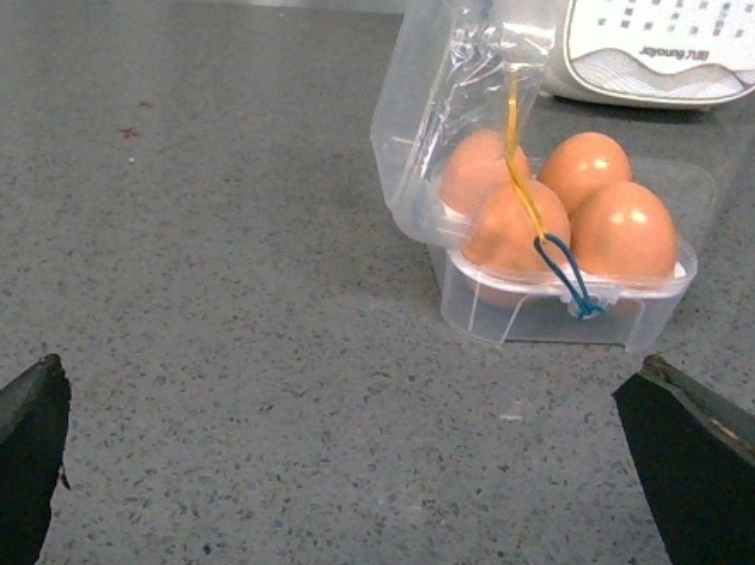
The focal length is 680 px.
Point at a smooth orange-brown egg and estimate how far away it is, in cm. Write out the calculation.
Location: (620, 227)
Edges: (624, 181), (624, 279)
Apparent size = 279 - 181 = 98 px
Actual size ≈ 3.9 cm
Depth = focal length * actual size / apparent size = 680 * 3.9 / 98 = 27.1 cm
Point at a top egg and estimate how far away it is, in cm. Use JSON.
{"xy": [465, 192], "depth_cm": 24.8}
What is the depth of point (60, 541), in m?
0.192
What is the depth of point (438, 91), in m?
0.222
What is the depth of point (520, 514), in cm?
20.6
